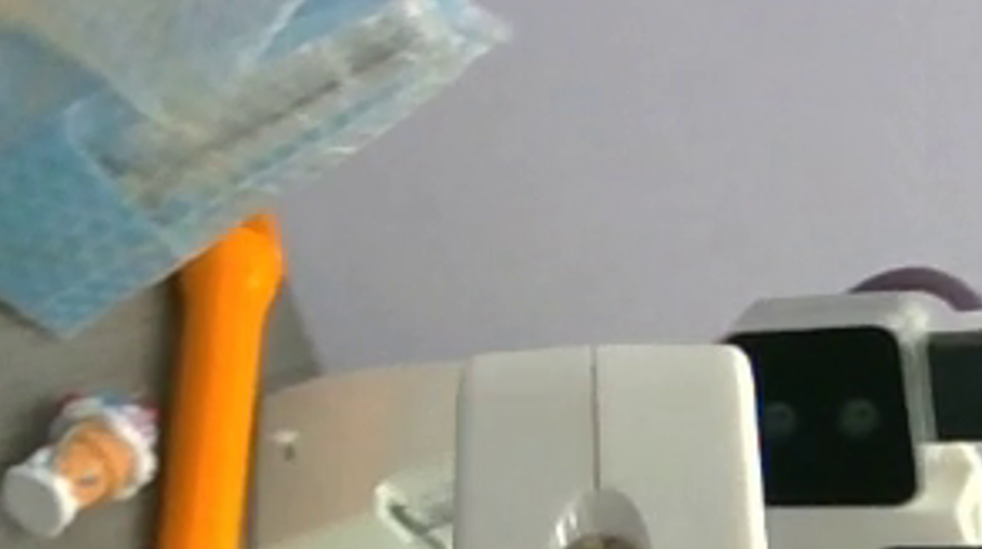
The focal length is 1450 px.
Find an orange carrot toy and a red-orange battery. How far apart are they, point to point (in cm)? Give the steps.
Orange carrot toy: at (209, 433), depth: about 63.4 cm
Red-orange battery: at (75, 466), depth: about 54.2 cm
Gap across the image: about 2.4 cm
Depth gap = 63.4 - 54.2 = 9.2 cm
Straight-line distance = sqrt(gap across the image^2 + depth gap^2) = sqrt(2.4^2 + 9.2^2) = 9.5 cm
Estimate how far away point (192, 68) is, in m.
0.53
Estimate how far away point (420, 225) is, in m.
0.84
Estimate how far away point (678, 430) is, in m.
0.09
